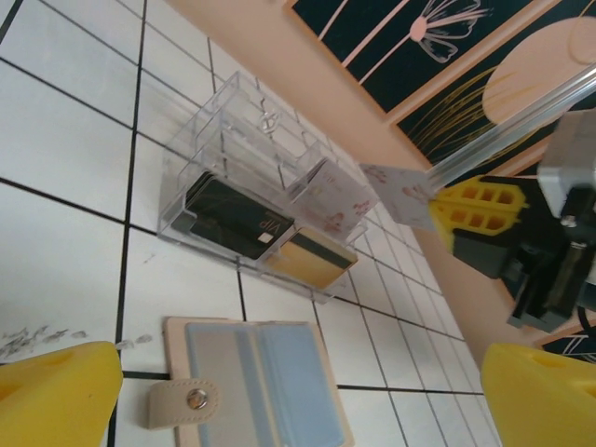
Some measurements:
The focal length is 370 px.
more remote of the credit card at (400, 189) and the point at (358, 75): the point at (358, 75)
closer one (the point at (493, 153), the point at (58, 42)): the point at (58, 42)
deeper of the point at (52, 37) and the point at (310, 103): the point at (310, 103)
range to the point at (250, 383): 24.7 cm
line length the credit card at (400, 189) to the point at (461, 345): 54.1 cm
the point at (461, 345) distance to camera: 69.2 cm
